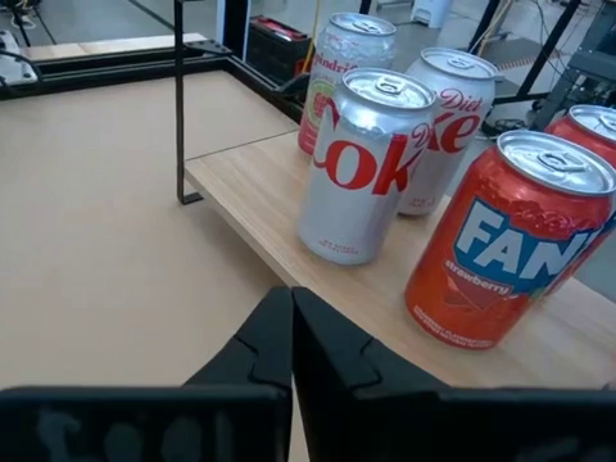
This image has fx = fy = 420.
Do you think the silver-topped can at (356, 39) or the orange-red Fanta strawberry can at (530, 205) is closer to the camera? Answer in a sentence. That's the orange-red Fanta strawberry can.
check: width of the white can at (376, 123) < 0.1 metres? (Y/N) Y.
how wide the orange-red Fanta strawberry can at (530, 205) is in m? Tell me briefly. Something like 0.062 metres.
